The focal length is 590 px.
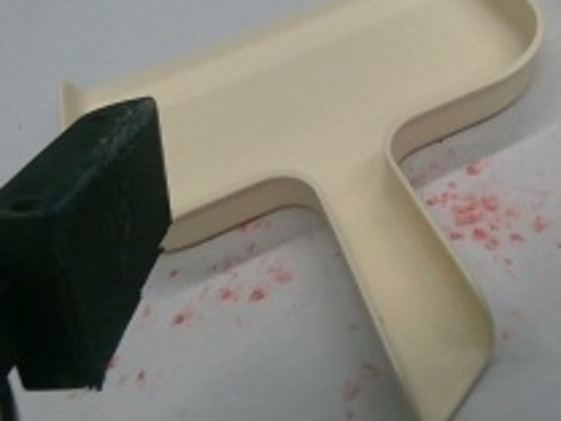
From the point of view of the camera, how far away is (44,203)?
0.258ft

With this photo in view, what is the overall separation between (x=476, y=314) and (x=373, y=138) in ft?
0.24

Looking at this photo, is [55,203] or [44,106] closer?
[55,203]

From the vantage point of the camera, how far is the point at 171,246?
19.5 centimetres

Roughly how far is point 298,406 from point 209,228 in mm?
65

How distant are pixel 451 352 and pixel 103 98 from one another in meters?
0.18

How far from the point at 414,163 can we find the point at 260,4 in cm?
12.6

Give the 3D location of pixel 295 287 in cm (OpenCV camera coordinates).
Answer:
(0.5, 2.3, 17.7)

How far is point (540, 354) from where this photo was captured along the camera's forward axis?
146mm

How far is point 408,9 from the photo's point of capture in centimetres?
24.1

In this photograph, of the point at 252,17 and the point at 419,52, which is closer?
the point at 419,52

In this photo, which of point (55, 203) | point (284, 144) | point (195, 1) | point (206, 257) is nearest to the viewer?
point (55, 203)

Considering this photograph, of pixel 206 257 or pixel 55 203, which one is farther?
pixel 206 257

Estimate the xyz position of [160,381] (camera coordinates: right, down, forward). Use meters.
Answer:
(-0.033, 0.048, 0.173)

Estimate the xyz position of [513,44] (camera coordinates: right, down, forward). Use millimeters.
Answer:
(87, -62, 207)

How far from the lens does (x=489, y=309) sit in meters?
0.15

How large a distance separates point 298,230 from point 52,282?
115 mm

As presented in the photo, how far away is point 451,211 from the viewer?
0.18 metres

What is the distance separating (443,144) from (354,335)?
0.07m

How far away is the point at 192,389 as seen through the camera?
0.17 m

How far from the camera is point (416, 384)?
0.15m

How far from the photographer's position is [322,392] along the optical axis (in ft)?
0.52

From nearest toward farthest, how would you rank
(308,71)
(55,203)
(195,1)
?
(55,203) → (308,71) → (195,1)
